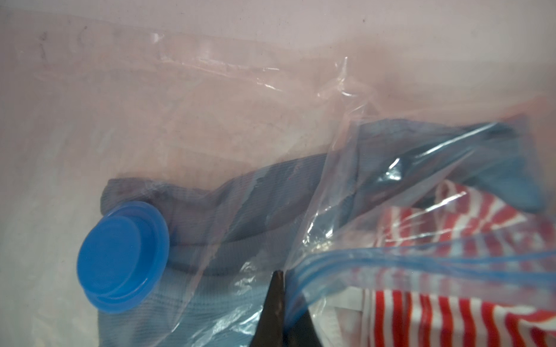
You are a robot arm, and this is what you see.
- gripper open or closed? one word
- Closed
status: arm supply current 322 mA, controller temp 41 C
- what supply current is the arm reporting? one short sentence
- The arm is reporting a supply current of 322 mA.
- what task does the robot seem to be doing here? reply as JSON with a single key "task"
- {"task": "handling a clear plastic bag with folded fabric in it"}
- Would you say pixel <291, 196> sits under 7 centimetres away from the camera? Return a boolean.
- false
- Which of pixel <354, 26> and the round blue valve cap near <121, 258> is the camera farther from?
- pixel <354, 26>
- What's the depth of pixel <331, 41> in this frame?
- ~14.1 centimetres
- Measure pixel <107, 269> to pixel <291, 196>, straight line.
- ~10.6 centimetres
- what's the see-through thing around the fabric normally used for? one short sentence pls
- It's used to store things and keep them clean and dry.
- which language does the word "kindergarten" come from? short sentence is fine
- The word "kindergarten" comes from German.
